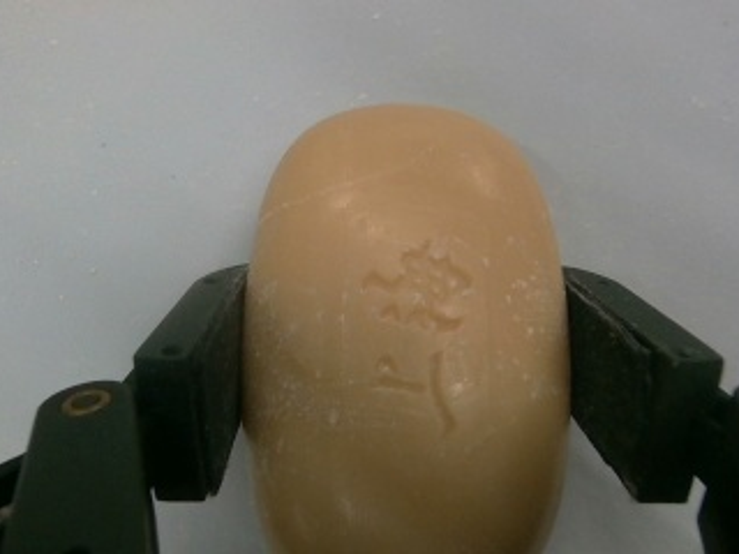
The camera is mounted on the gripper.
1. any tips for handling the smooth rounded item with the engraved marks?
grip the sides gently, may be slippery
2. At what distance from the camera does pixel (650, 273) appear in centimeters? A rough figure will do. Return JSON.
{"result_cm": 10}
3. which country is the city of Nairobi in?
Nairobi is in Kenya.
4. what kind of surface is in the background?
It's a plain light grey surface with a few small specks on it.
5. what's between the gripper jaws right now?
a tan, rounded bar, looks like soap
